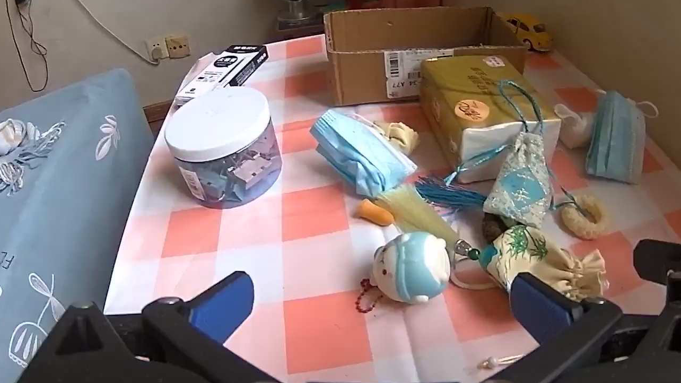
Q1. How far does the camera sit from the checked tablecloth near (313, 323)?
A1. 25.2 centimeters

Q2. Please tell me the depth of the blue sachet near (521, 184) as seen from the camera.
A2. 28.8 centimeters

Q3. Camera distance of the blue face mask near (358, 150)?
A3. 32.2 centimeters

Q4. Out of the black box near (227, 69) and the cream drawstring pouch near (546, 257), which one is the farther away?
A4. the black box

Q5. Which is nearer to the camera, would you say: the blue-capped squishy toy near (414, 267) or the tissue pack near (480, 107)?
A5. the blue-capped squishy toy

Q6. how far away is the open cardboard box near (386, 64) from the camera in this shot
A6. 40.7 centimeters

